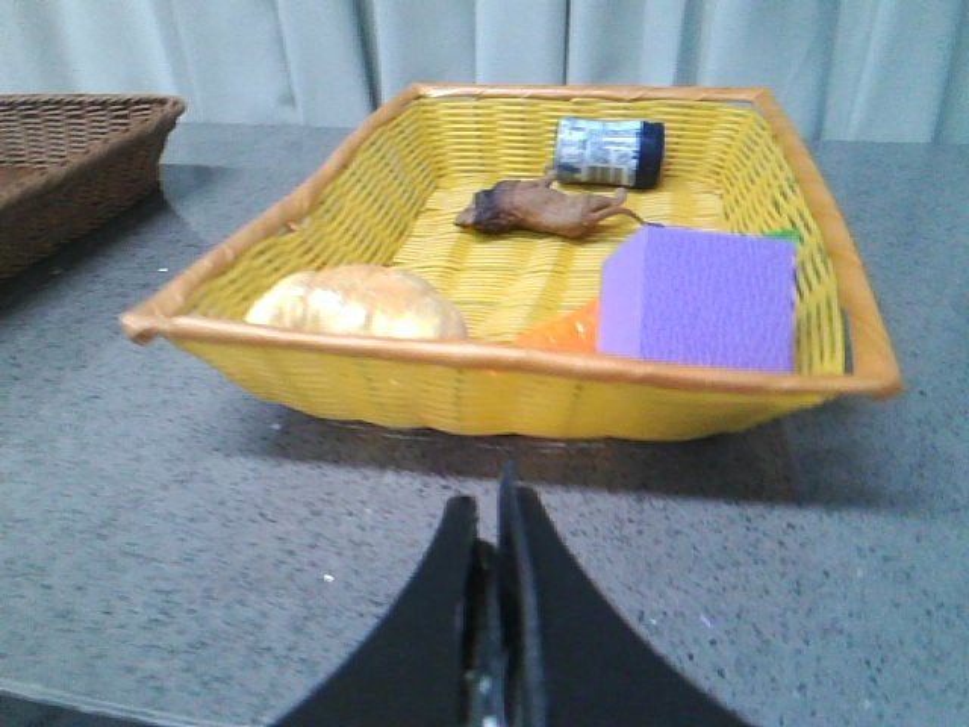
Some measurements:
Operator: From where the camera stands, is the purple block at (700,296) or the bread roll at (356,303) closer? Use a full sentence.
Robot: Of the purple block at (700,296) and the bread roll at (356,303), nearest the camera position is the purple block.
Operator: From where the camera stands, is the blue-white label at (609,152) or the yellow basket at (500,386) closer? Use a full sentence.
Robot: Of the blue-white label at (609,152) and the yellow basket at (500,386), nearest the camera position is the yellow basket.
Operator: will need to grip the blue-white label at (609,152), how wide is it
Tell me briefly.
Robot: In reality, the blue-white label at (609,152) is 2.3 inches wide.
